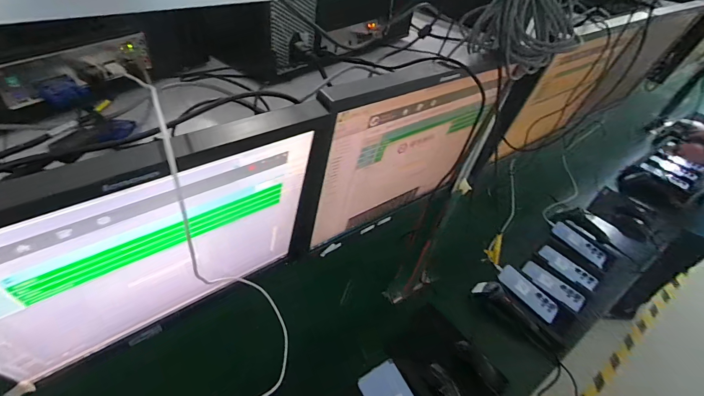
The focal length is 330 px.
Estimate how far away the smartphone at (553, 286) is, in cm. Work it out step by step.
Edges: (524, 265), (582, 306)
Real span across the line of sight ≈ 20.3 cm
Span in pixels = √((582 − 524)² + (306 − 265)²) = 71 px
Distance = focal length × real span ÷ span in pixels = 330 × 20.3 ÷ 71 = 94.4 cm
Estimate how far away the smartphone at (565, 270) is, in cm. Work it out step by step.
Edges: (539, 249), (596, 287)
Real span across the line of sight ≈ 20.3 cm
Span in pixels = √((596 − 539)² + (287 − 249)²) = 69 px
Distance = focal length × real span ÷ span in pixels = 330 × 20.3 ÷ 69 = 97.1 cm
